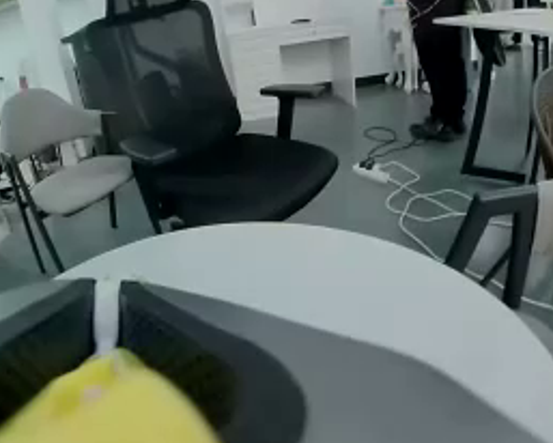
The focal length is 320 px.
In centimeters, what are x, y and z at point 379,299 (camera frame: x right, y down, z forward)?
(9.2, 7.0, 32.1)

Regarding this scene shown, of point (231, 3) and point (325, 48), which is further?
point (325, 48)

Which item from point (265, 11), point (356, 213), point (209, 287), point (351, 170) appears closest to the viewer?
point (209, 287)

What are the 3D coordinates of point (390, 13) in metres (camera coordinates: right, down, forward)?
(1.157, -1.698, 2.723)

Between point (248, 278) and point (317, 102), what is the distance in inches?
110.72

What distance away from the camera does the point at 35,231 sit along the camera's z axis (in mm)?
1504

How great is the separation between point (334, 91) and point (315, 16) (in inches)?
27.15

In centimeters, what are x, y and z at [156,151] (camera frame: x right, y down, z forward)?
(-26.3, -15.2, 69.8)

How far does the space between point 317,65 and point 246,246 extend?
9.493ft

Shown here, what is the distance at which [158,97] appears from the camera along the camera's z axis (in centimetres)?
98.5

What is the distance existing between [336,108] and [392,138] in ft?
2.415

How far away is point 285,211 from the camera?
889 millimetres

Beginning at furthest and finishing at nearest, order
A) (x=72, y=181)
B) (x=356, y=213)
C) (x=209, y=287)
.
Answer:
(x=356, y=213), (x=72, y=181), (x=209, y=287)

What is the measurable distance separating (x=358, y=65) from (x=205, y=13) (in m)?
2.301

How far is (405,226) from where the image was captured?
1451 millimetres

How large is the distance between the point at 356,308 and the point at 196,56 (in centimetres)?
103.9

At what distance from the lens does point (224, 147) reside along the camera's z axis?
1.157 metres

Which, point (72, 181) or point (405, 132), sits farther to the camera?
point (405, 132)

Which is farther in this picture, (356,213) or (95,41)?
(356,213)

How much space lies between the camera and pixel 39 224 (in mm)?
914

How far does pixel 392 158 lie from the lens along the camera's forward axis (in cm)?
193.4

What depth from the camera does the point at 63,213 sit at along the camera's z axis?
85.8cm

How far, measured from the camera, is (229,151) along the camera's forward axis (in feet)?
3.692
